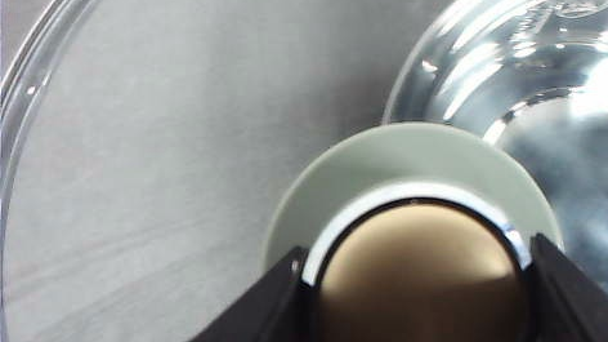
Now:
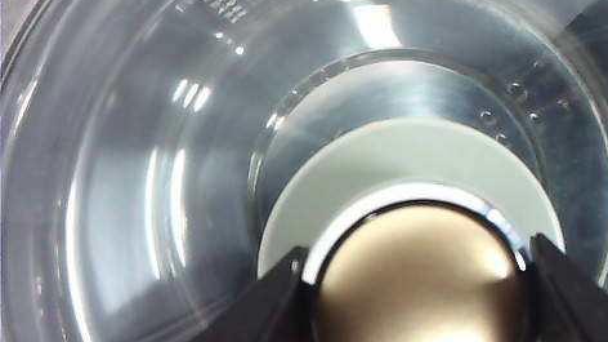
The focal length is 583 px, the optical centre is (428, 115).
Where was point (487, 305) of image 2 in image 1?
moved
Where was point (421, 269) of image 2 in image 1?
moved
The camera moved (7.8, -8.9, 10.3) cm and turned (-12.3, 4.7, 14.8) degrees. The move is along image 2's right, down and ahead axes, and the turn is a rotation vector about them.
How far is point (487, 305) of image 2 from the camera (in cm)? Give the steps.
Same point in image 1: it moved, so can't triangulate
Depth by eye ≈ 10.7 cm
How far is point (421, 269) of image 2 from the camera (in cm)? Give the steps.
Same point in image 1: it moved, so can't triangulate
Depth by eye ≈ 10.8 cm
